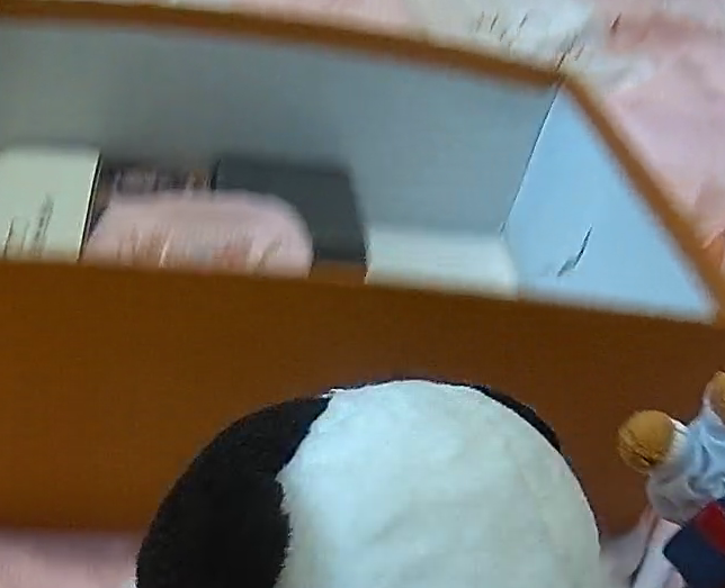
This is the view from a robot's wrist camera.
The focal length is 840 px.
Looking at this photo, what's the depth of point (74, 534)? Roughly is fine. 11in
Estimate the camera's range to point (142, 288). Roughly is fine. 9in
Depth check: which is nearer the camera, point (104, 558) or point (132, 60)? point (104, 558)
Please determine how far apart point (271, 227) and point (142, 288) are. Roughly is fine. 5in
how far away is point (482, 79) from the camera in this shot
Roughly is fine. 17in
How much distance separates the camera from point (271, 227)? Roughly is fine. 13in
